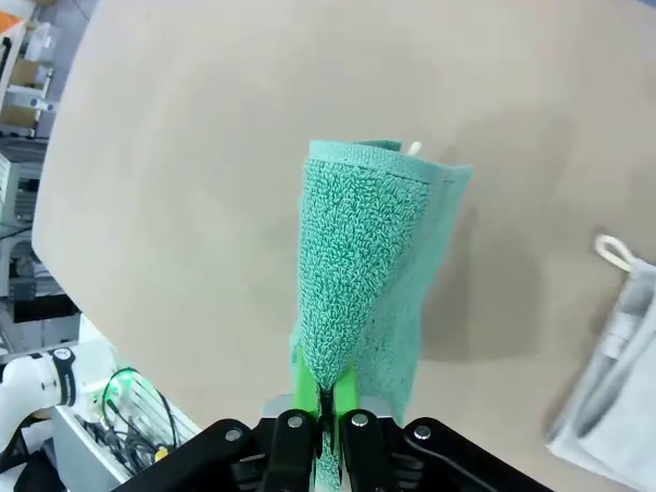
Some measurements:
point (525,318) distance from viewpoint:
11 in
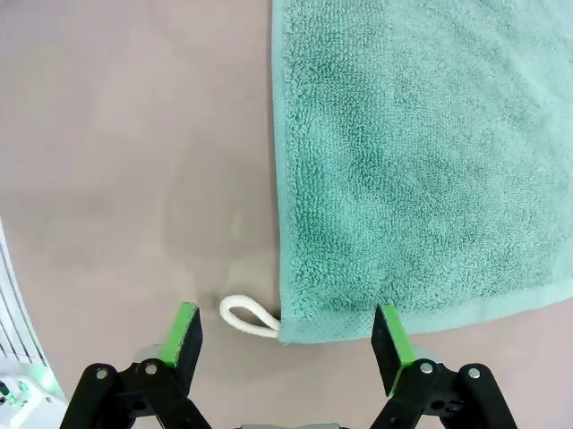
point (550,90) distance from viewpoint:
5 in
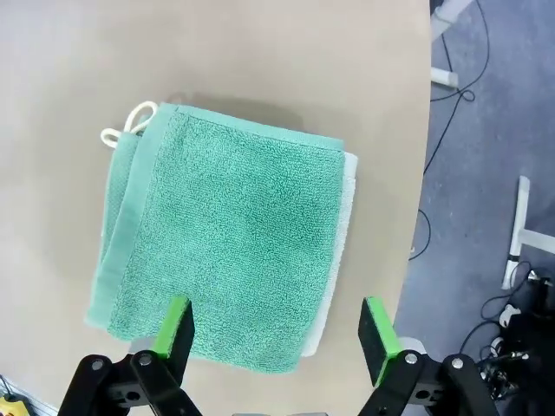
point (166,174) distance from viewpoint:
9 in
